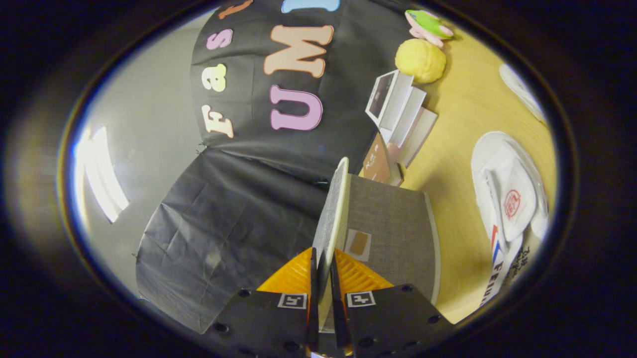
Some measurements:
Q1. In terms of distance to the camera, which is greater: the small square black-and-white marker tag at (360, 299) or the storage box at (393, 233)?
A. the storage box
B. the small square black-and-white marker tag
A1. A.

Q2. If you measured straight from the small square black-and-white marker tag at (360, 299) to the storage box at (393, 233) with a ruler, what would you get?
A. 14 centimeters
B. 8 centimeters
C. 4 centimeters
A2. A.

Q3. Taking depth into account, what's the distance between the spot at (453, 179) and the spot at (362, 127)?
A. 70 centimeters
B. 109 centimeters
A3. A.

Q4. Say which is more distant from the camera: the spot at (435, 129) or the spot at (453, 179).
A. the spot at (435, 129)
B. the spot at (453, 179)
A4. A.

Q5. Distance of the spot at (198, 192) from camera < 50 centimeters?
A. Yes
B. No
A5. B.

Q6. Next: depth of the spot at (272, 136) minus depth of the spot at (347, 120).
A. 3 centimeters
B. 19 centimeters
C. 11 centimeters
D. 6 centimeters
A6. B.

Q7. How far from the spot at (347, 120) is the spot at (307, 76)?
A. 34 centimeters
B. 20 centimeters
C. 60 centimeters
A7. A.

Q8. Is the spot at (362, 127) or the spot at (307, 76) the nearer one?
A. the spot at (362, 127)
B. the spot at (307, 76)
A8. B.

